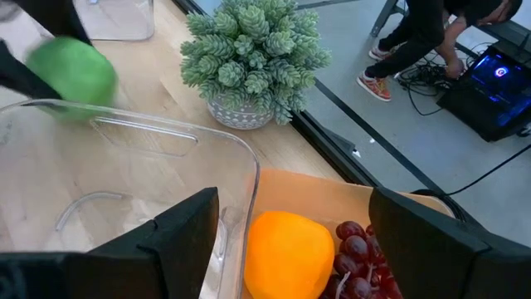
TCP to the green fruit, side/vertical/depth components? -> 0.199 meters to the left, then 0.047 meters up, then 0.165 meters forward
